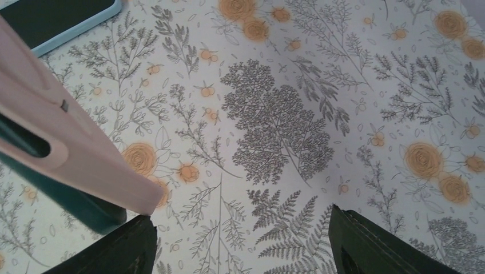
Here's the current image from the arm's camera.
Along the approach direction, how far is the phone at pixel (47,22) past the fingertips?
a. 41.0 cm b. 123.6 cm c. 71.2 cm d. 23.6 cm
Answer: d. 23.6 cm
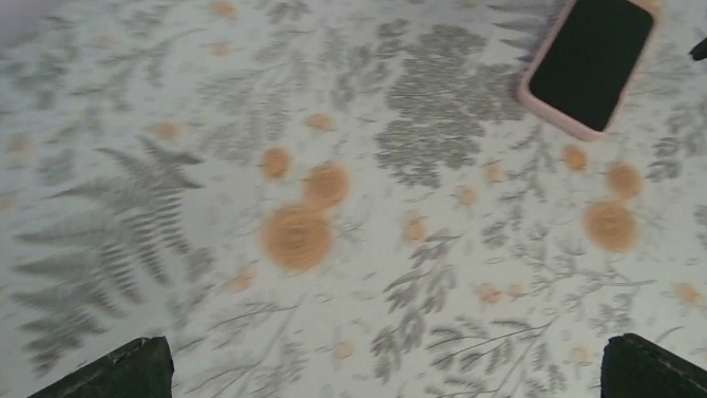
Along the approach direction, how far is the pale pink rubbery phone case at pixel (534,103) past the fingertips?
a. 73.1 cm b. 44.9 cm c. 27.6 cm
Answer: c. 27.6 cm
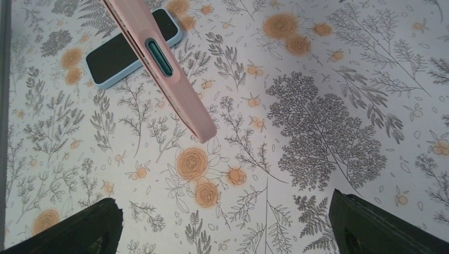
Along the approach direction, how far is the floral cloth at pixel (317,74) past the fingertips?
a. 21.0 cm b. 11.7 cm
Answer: a. 21.0 cm
